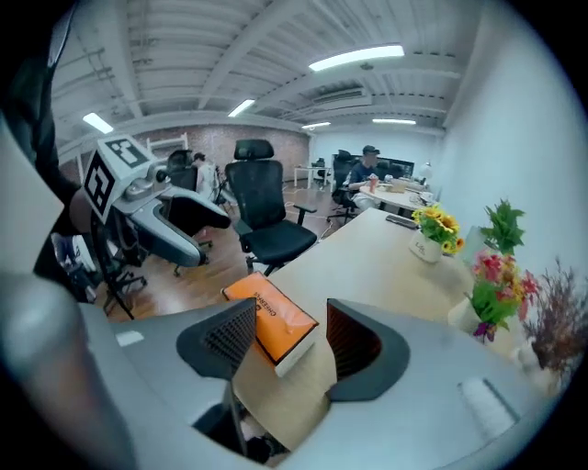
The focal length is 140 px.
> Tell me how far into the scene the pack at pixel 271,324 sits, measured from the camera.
~17 cm
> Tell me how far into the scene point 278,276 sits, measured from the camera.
~36 cm
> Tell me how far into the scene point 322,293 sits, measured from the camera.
~31 cm
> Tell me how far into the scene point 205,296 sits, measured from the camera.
~121 cm
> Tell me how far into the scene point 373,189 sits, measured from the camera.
~127 cm
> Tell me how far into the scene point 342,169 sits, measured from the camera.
~209 cm
